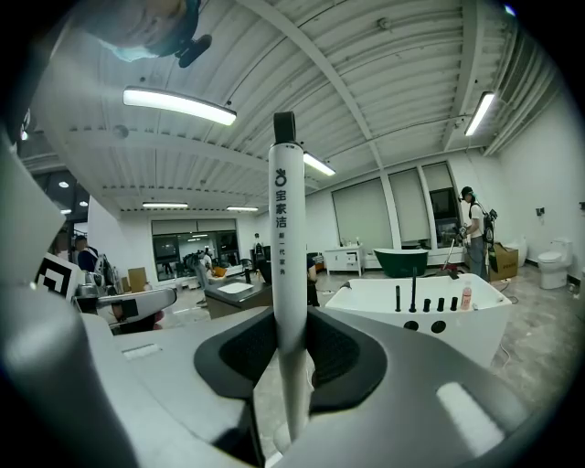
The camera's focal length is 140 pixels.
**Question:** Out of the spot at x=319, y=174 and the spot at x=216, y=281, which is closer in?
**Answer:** The spot at x=319, y=174

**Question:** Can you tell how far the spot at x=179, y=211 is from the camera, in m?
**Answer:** Roughly 3.98 m

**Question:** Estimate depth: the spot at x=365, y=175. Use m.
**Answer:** Roughly 3.39 m

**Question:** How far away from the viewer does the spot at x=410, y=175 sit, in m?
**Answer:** Roughly 2.67 m

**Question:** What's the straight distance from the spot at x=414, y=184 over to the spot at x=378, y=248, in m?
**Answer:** Roughly 1.90 m

